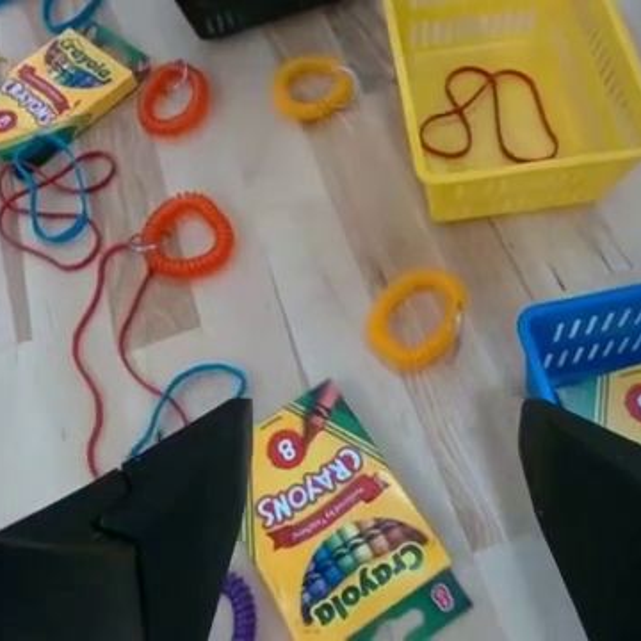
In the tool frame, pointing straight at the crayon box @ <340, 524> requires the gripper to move down.
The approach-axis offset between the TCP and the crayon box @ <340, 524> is 0.11 m.
